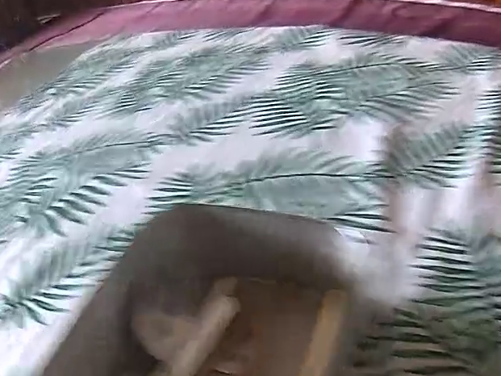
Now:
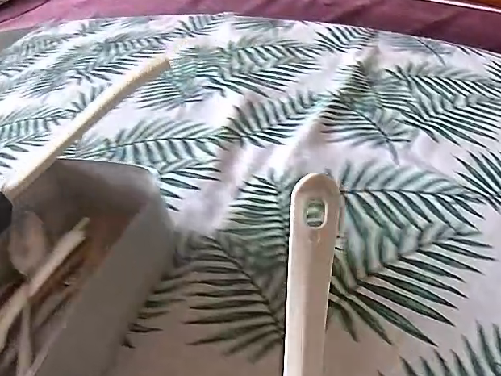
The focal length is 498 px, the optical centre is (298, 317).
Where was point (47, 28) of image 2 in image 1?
[114, 41]
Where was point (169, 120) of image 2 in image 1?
[301, 151]
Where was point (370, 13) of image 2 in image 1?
[456, 27]
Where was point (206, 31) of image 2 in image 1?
[311, 45]
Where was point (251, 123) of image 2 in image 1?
[404, 159]
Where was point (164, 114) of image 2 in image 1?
[292, 143]
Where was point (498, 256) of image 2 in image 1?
out of view
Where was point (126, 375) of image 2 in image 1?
out of view
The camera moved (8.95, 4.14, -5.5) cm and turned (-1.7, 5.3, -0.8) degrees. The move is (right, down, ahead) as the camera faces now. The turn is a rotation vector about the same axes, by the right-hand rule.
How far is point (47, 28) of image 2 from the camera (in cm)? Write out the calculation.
Match in image 1: (114, 41)
Lens distortion: too large to triangulate
Depth ~ 67.3 cm
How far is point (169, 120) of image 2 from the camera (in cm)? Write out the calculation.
Match in image 1: (301, 151)
Lens distortion: too large to triangulate
Depth ~ 42.2 cm
